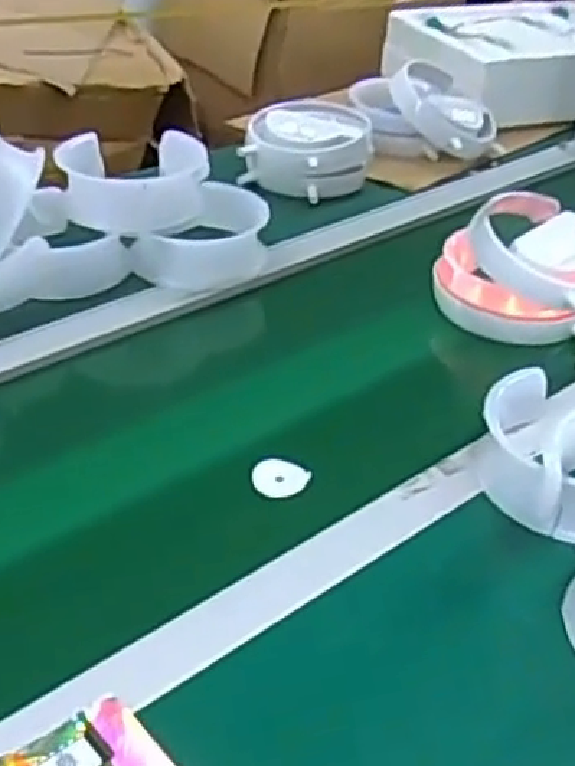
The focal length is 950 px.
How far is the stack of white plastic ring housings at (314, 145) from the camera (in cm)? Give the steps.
Endpoints: (237, 151), (374, 151)
True size ≈ 16.3 cm
Size in the image = 374 - 237 = 137 px
Distance from the camera = focal length · true size / size in the image = 950 · 16.3 / 137 = 113.0 cm
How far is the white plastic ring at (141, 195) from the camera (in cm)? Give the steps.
Endpoints: (53, 159), (208, 159)
True size ≈ 16.1 cm
Size in the image = 208 - 53 = 155 px
Distance from the camera = focal length · true size / size in the image = 950 · 16.1 / 155 = 98.7 cm
